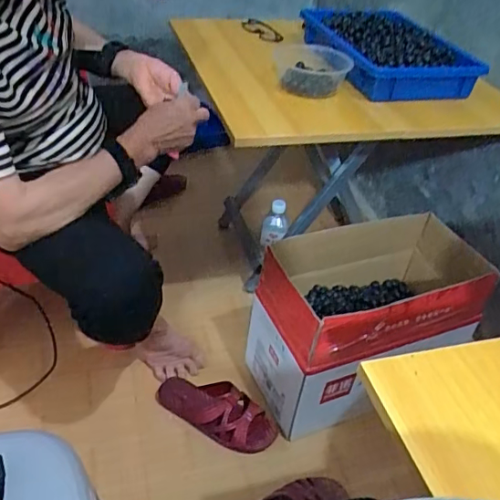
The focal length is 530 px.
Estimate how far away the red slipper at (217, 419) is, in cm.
98.2
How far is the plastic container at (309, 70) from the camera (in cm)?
99.9
